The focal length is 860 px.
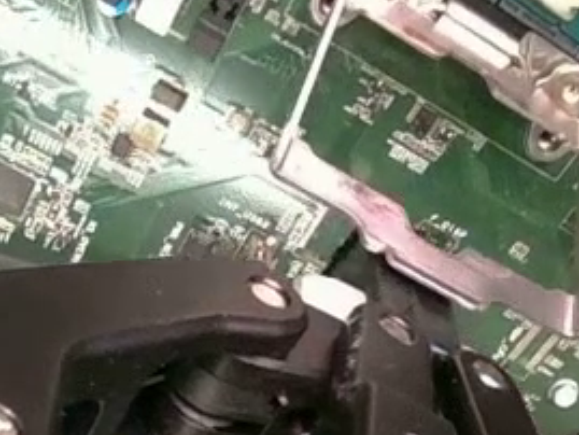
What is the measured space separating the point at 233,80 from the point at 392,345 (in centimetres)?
8.8

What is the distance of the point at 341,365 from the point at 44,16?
0.367ft

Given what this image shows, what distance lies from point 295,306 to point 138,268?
0.024 metres

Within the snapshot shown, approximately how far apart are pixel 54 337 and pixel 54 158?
12.1 centimetres

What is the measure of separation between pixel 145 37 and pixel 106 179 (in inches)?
1.34

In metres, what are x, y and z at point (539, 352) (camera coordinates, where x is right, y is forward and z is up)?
(0.064, 0.213, -0.034)

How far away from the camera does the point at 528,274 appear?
0.205 meters

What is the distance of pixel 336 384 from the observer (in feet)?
0.355

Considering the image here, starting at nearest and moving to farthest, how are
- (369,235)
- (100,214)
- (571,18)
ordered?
(369,235) → (571,18) → (100,214)

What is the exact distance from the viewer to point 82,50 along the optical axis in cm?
19.0

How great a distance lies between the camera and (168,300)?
10.3 cm

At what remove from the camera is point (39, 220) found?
0.679ft

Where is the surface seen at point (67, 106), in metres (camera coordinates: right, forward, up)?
(-0.049, 0.195, 0.024)

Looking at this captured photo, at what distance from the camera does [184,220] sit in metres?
0.205

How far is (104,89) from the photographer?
193mm

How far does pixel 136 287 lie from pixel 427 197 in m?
0.109

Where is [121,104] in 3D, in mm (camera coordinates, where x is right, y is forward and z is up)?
(-37, 194, 24)

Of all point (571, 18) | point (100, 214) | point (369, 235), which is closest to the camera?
point (369, 235)

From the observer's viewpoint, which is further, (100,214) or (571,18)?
(100,214)

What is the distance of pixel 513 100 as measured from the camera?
18.5cm

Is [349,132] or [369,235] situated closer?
[369,235]

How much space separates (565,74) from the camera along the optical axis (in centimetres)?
17.9
